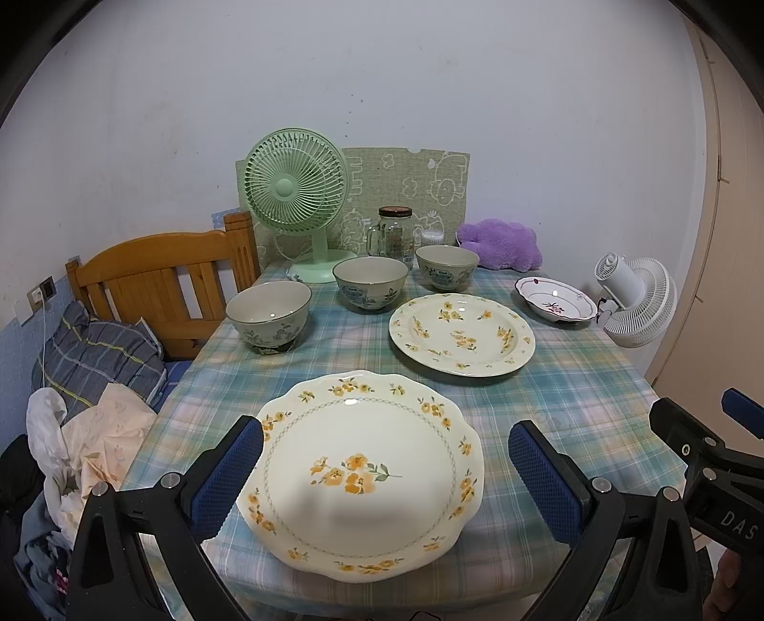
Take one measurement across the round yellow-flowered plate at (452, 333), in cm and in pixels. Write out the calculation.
Actual size ≈ 20.1 cm
Edges: (389, 322), (535, 347)
Size in pixels = √((535 - 389)² + (347 - 322)²) = 148 px
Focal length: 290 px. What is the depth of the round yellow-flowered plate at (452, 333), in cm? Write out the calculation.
Distance from the camera = focal length · actual size / size in pixels = 290 · 20.1 / 148 = 39.4 cm
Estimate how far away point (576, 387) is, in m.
0.332
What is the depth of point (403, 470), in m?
0.241
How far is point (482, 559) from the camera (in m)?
0.171
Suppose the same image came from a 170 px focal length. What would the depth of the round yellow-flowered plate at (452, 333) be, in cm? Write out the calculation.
Distance from the camera = focal length · actual size / size in pixels = 170 · 20.1 / 148 = 23.1 cm
